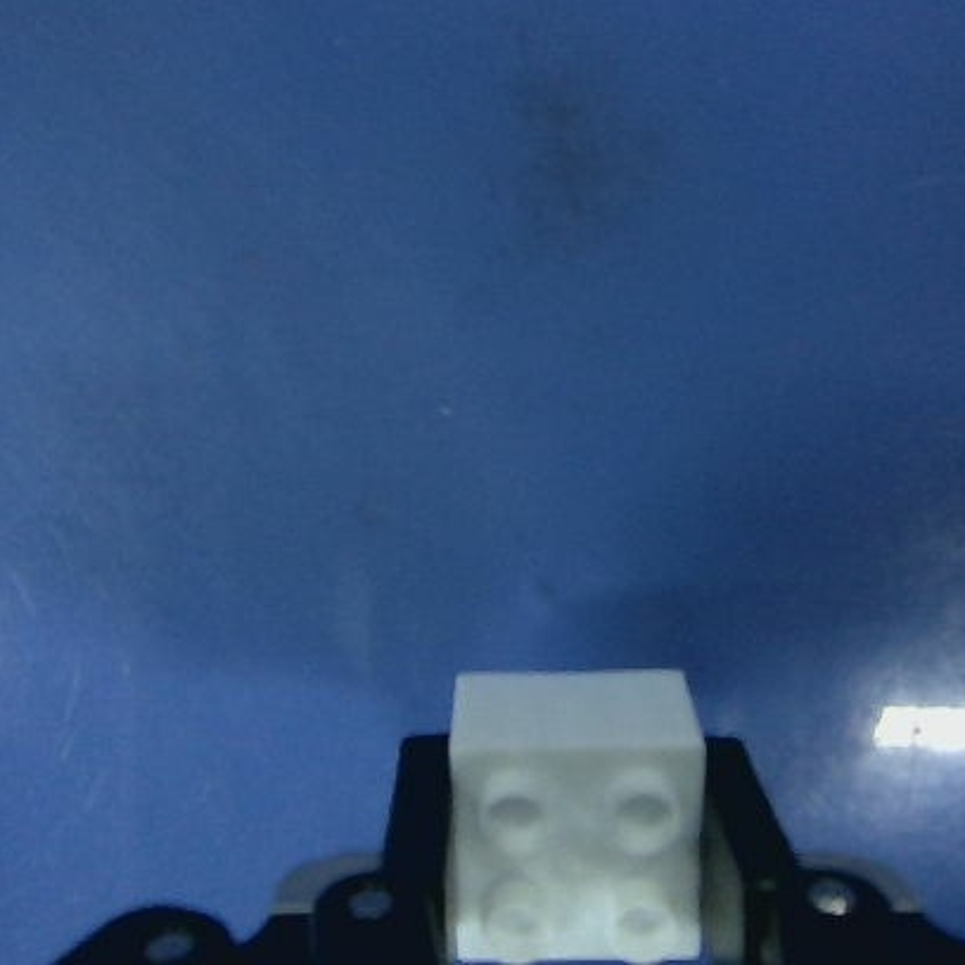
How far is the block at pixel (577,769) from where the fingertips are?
Estimated at 26 mm.

